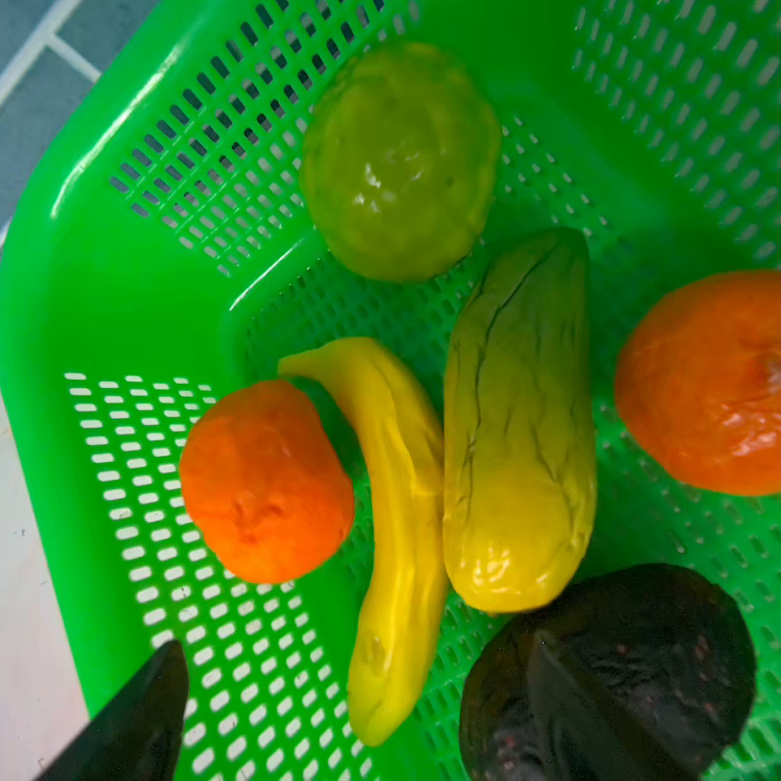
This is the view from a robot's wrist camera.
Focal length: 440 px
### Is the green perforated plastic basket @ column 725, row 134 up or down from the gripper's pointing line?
The gripper should go up.

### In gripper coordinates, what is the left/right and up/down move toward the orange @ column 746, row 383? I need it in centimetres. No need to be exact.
Shift 11 cm right and 4 cm up.

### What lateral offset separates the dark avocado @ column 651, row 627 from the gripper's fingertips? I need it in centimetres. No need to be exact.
Looks like 8 cm right.

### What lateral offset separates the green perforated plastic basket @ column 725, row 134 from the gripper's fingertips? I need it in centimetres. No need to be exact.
Looks like 12 cm right.

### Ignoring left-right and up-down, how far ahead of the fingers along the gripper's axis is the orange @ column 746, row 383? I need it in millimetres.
The orange @ column 746, row 383: 44 mm.

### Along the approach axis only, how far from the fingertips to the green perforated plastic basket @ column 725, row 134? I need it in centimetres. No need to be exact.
About 9 cm.

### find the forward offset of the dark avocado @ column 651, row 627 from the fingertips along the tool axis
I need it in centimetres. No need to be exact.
About 2 cm, forward only.

